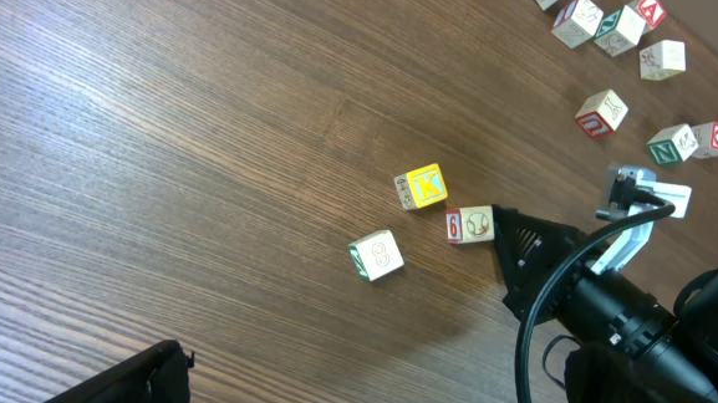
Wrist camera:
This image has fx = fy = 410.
[request] If a scanner moves across this frame left to right, which of the yellow cube located at column 422, row 189 or the pale cube located at column 662, row 57 gets scanned earlier?
[reply] the yellow cube
[request] From the camera, which is not to the left of the other, the yellow cube located at column 422, row 189 or the pale cube located at column 662, row 57?
[reply] the pale cube
[request] With the camera held level facing north, which way from centre lies the baseball cube located at column 601, row 113, east or west?
[reply] east
[request] In a coordinate system for this image where y increases upward, would the pale cube located at column 662, row 57 get a lower y value than the yellow cube located at column 422, row 189?
[reply] no
